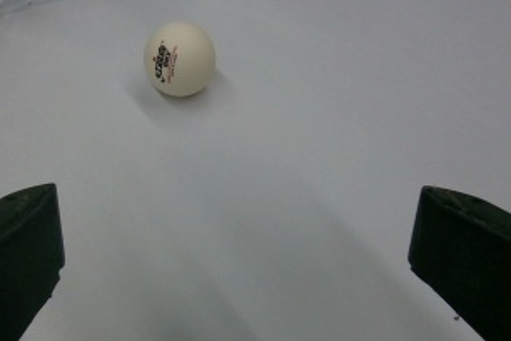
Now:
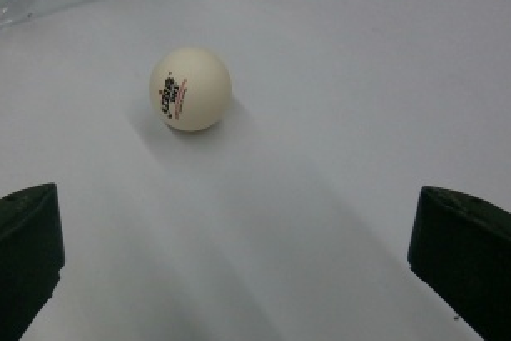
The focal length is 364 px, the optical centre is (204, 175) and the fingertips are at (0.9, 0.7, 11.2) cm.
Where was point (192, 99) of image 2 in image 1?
[182, 65]
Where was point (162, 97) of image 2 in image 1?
[156, 63]
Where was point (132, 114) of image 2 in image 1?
[127, 84]
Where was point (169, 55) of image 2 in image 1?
[161, 29]
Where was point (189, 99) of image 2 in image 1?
[180, 64]
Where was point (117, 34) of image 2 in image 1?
[111, 18]
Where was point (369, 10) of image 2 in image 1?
[338, 0]
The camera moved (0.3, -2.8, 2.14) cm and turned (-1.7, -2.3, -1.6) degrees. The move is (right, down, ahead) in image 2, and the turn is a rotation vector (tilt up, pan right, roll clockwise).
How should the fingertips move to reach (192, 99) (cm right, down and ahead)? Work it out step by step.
Match in image 1: (182, 65)
Lens distortion: small
Corrected for the turn = (182, 65) rotated by (1.7, 2.3, 1.6) degrees = (200, 53)
Parallax in y = 53 - 99 = -46 px
Pixels from centre = 53 - 175 = -122 px
Depth = (focal length * move down - pixels from centre * move ahead) / parallax = (364 * (-2.8) - (-122) * 2.14) / (-46) = (-1019.2 - (-261.08)) / (-46) = -758.12 / (-46) = 16.5 cm
Right of the camera = (x - centre x) * depth / focal length = (192 - 204) * 16.5 / 364 = -0.5 cm
Down from the camera = (y - centre y) * depth / focal length = (99 - 175) * 16.5 / 364 = -3.4 cm
Offset = (right, down, depth) - fingertips = (-0.5, -3.4, 16.5) - (0.9, 0.7, 11.2) = (-1.4, -4.1, 5.3) cm
Would closing now pinch that exact spot? no
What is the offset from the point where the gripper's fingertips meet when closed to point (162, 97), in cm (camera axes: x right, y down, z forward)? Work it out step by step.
Match in image 1: (156, 63)
Lens distortion: small
Corrected for the turn = (156, 63) rotated by (1.7, 2.3, 1.6) degrees = (174, 50)
Parallax in y = 50 - 97 = -47 px
Pixels from centre = 50 - 175 = -125 px
Depth = (focal length * move down - pixels from centre * move ahead) / parallax = (364 * (-2.8) - (-125) * 2.14) / (-47) = (-1019.2 - (-267.5)) / (-47) = -751.7 / (-47) = 16.0 cm
Right of the camera = (x - centre x) * depth / focal length = (162 - 204) * 16.0 / 364 = -1.8 cm
Down from the camera = (y - centre y) * depth / focal length = (97 - 175) * 16.0 / 364 = -3.4 cm
Offset = (right, down, depth) - fingertips = (-1.8, -3.4, 16.0) - (0.9, 0.7, 11.2) = (-2.7, -4.1, 4.8) cm
Would closing now pinch that exact spot? no
